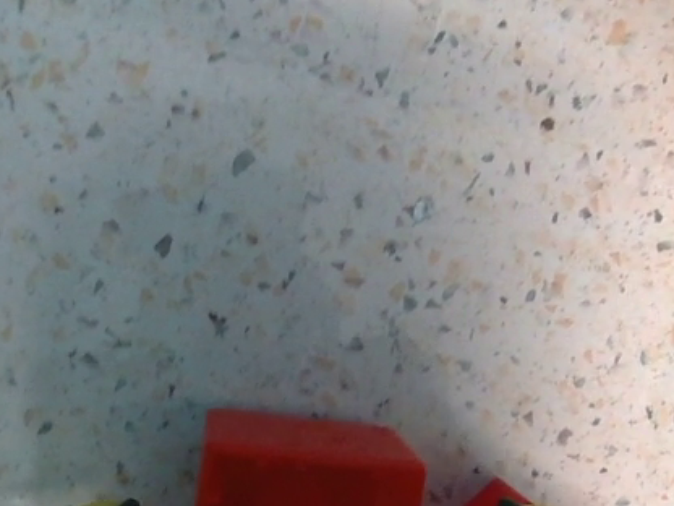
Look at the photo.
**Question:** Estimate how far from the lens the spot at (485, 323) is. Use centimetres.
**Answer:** 11.4 centimeters from the camera.

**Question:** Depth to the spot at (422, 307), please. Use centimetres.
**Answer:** About 11.1 centimeters from the camera.

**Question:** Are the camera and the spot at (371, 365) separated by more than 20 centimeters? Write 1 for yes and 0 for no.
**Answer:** 0

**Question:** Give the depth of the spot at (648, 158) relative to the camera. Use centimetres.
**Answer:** 11.9 centimeters or so.

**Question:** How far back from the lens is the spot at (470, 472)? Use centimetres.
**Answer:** Around 11.4 centimeters.

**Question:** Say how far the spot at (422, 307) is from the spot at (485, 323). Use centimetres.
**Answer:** Roughly 1.2 centimeters in a straight line.

